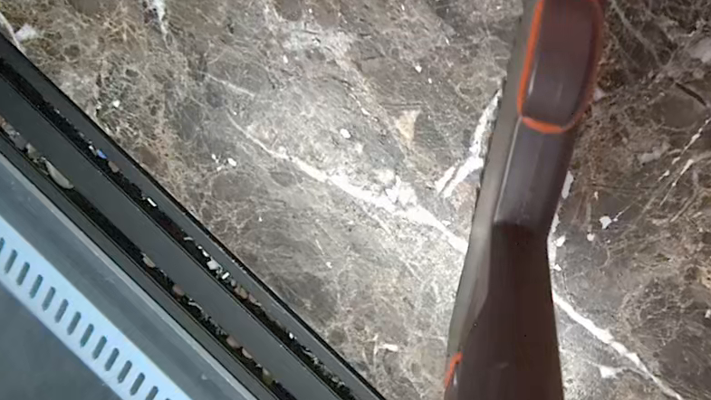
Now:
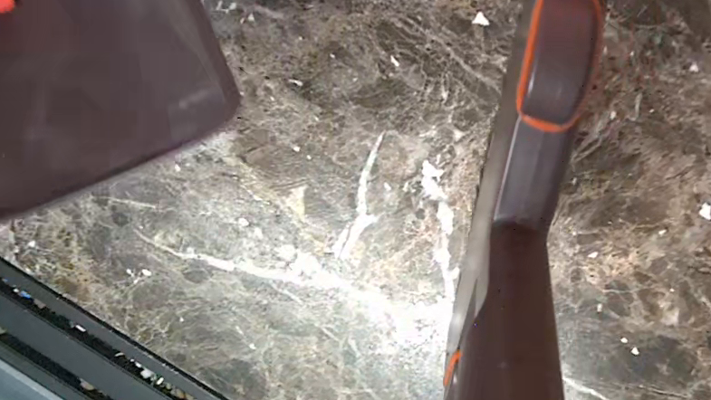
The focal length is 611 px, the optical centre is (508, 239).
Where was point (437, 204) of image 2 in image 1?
hidden
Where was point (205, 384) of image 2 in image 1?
[272, 290]
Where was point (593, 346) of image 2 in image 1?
[691, 351]
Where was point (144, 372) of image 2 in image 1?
[210, 263]
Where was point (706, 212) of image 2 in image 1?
out of view
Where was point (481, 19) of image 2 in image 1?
out of view
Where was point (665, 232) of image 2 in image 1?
out of view
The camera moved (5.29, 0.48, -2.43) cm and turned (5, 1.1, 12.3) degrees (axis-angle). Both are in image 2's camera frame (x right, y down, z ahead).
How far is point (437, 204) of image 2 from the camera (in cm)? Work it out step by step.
Match in image 1: hidden, so can't triangulate
Depth ≈ 33.6 cm
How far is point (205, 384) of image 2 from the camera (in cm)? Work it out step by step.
Match in image 1: (272, 290)
Lens distortion: small, but non-square pixels can throw off triangulation
Depth ≈ 37.4 cm
